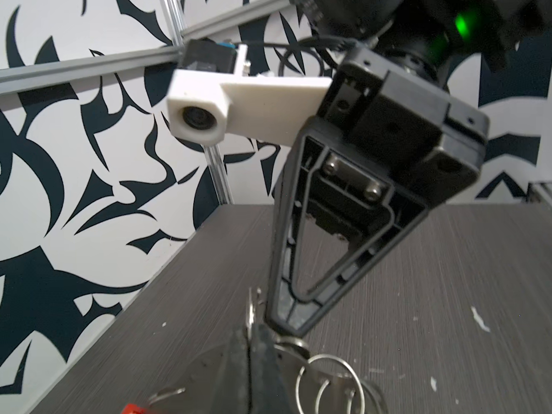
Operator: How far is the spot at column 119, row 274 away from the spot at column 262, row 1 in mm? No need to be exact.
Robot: 627 mm
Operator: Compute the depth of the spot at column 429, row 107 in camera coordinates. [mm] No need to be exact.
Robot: 114 mm
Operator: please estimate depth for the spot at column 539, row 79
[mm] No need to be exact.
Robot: 538 mm
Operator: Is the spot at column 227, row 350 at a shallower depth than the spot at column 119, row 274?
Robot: Yes
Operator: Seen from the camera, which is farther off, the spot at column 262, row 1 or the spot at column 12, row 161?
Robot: The spot at column 262, row 1
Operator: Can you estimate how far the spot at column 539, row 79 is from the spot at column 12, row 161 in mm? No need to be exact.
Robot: 900 mm
